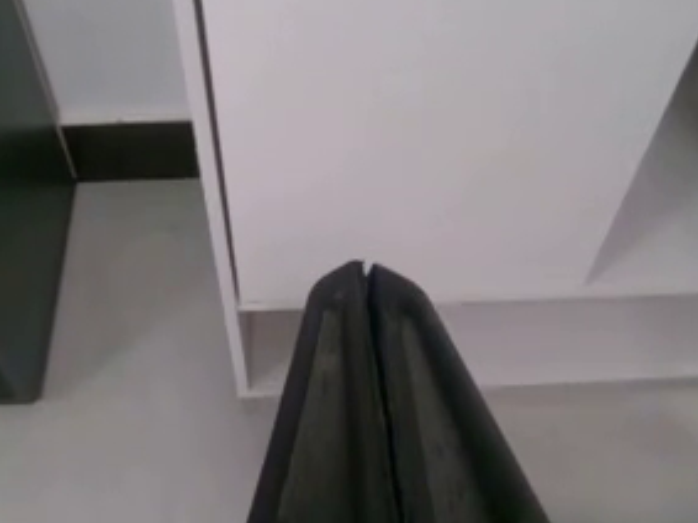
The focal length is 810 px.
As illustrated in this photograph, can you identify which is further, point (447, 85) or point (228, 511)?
point (228, 511)

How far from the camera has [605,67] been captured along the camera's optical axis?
404mm

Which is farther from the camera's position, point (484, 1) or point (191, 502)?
point (191, 502)

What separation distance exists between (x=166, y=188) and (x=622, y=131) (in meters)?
0.475

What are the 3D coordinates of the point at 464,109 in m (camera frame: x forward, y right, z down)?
(0.417, 0.058, -0.076)

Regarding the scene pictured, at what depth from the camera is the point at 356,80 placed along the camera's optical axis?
0.396 metres

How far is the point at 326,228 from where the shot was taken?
0.480 metres

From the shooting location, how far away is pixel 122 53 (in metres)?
0.692

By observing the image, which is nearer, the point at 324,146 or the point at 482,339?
the point at 324,146

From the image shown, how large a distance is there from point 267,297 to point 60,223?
29.4 cm

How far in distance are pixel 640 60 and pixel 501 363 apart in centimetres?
30.3

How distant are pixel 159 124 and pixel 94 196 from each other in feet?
0.320

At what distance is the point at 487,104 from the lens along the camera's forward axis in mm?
417

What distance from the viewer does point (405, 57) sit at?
0.388m

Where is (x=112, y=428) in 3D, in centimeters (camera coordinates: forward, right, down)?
(62.5, -18.9, 13.3)

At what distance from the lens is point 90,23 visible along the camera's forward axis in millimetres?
668

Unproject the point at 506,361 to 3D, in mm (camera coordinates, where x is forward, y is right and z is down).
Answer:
(650, 126, 81)

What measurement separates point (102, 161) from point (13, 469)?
1.023 ft

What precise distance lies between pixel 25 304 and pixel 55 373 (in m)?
0.072

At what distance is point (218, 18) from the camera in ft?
1.187

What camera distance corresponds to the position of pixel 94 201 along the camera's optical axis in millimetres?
772
